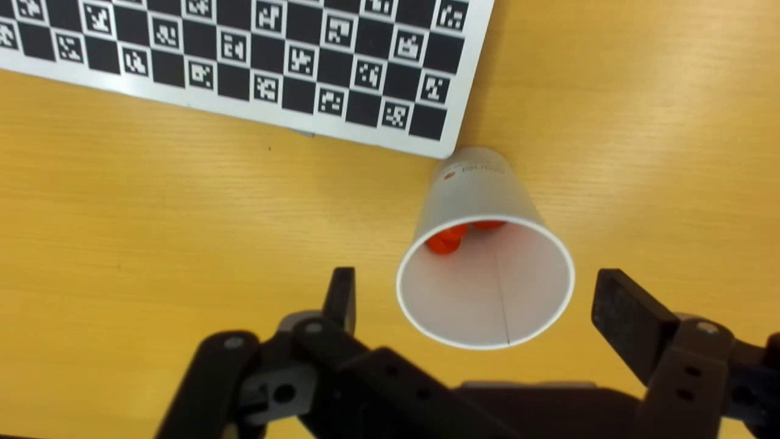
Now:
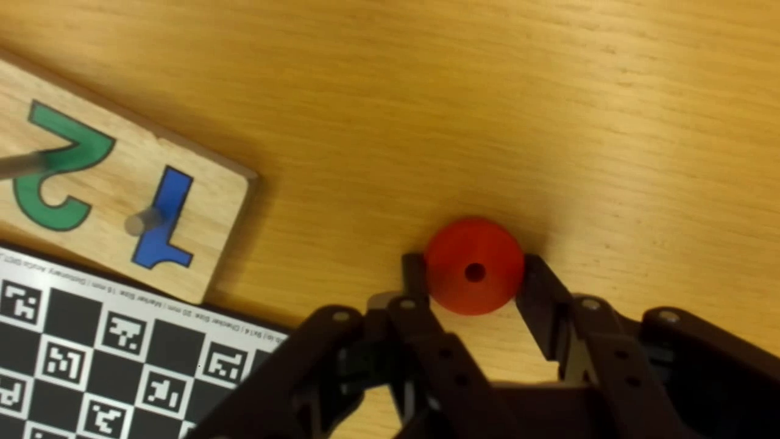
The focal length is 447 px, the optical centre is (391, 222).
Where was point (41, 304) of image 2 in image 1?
out of view
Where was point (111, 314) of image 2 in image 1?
out of view
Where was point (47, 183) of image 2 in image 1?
out of view
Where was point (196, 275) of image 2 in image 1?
out of view
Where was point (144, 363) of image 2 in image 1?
out of view
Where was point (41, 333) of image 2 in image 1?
out of view
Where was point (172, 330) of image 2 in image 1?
out of view
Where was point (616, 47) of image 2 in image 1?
out of view
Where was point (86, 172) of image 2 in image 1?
out of view
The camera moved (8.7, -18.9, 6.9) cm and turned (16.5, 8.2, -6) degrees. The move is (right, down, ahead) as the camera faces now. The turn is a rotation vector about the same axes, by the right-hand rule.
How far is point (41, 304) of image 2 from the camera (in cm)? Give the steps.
Same point in image 1: out of view, so can't triangulate
Depth by eye ~ 17.1 cm
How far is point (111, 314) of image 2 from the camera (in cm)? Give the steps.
Same point in image 1: out of view, so can't triangulate
Depth by eye ~ 17.2 cm
